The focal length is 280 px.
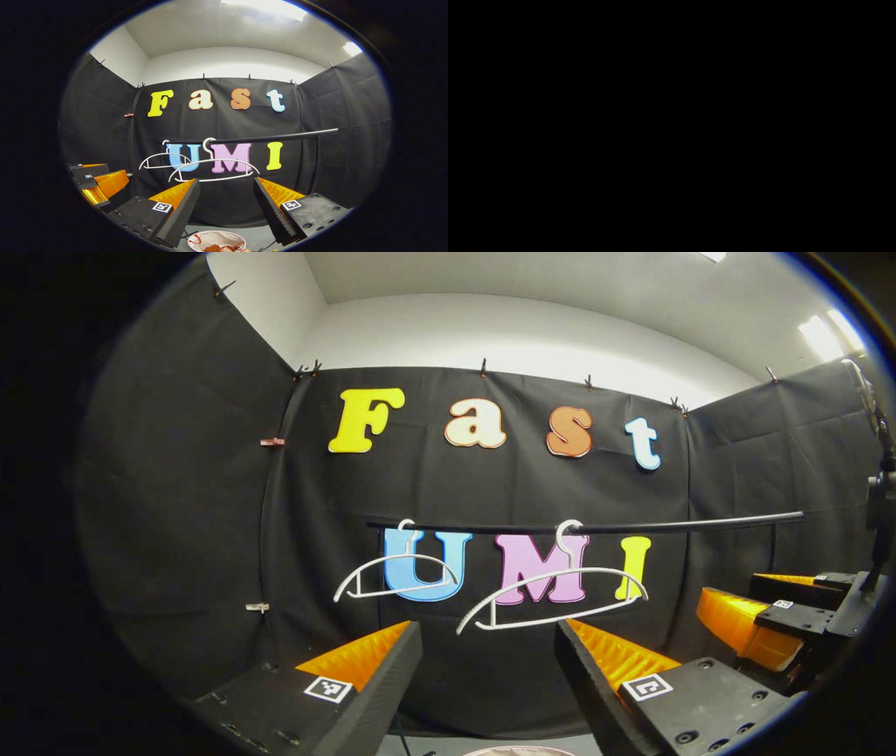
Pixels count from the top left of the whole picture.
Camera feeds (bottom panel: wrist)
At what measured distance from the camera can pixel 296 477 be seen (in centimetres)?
100.0

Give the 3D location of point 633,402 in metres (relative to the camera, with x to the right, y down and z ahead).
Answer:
(0.884, -0.567, 1.036)

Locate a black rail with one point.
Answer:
(668,525)

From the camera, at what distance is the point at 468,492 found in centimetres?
101.4

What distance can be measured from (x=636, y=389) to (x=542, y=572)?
3.889 feet

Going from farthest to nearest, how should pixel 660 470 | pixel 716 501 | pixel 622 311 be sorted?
pixel 622 311, pixel 660 470, pixel 716 501

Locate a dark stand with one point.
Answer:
(881, 500)

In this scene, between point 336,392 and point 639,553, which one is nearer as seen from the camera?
point 639,553

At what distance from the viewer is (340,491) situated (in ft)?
3.32

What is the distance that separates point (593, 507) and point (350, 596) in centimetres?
100.4

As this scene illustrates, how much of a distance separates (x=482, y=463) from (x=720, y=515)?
1.05 metres

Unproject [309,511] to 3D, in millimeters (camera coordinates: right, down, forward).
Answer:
(-544, 35, 983)

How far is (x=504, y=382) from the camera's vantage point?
109.8 centimetres

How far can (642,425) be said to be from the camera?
1.00 meters

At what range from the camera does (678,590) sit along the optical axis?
2.857 ft

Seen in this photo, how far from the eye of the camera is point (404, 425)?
1.05 metres

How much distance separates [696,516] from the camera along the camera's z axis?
0.85 metres

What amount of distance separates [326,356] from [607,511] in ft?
6.62

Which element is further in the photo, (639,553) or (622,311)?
(622,311)
